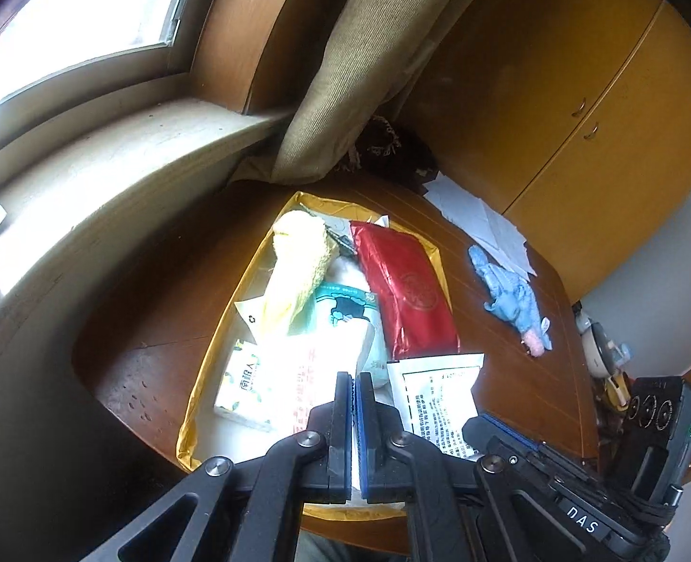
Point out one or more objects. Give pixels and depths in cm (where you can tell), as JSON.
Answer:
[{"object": "tan curtain", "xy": [349, 79], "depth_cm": 26.4}, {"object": "wooden worktop", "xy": [506, 355], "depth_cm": 36.0}, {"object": "yellow tray", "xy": [206, 360]}, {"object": "red foil pouch", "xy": [404, 289], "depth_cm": 23.6}, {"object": "yellow knitted cloth", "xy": [299, 265], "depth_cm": 19.8}, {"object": "small green-and-white tissue pack", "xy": [242, 384], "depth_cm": 17.0}]

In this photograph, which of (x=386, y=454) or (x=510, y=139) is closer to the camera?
(x=386, y=454)

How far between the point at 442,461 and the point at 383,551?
0.18 metres

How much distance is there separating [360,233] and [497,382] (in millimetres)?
250

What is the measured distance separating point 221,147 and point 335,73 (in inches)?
5.75

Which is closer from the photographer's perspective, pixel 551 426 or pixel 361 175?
pixel 551 426

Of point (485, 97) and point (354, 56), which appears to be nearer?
point (354, 56)

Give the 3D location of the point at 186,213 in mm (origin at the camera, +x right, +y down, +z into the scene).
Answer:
(-171, -76, 277)

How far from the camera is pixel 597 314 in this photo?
4.332 feet

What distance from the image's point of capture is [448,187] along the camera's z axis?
66.9 centimetres

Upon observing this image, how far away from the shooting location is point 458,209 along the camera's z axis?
0.61 meters

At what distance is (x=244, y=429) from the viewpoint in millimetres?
173

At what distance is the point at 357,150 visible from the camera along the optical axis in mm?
490

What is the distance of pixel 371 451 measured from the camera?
71 millimetres

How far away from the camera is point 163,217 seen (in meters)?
0.24

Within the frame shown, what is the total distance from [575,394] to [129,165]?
71.1 cm

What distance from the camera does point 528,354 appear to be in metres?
0.39

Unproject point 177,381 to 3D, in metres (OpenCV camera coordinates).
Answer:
(-0.123, 0.071, 0.179)
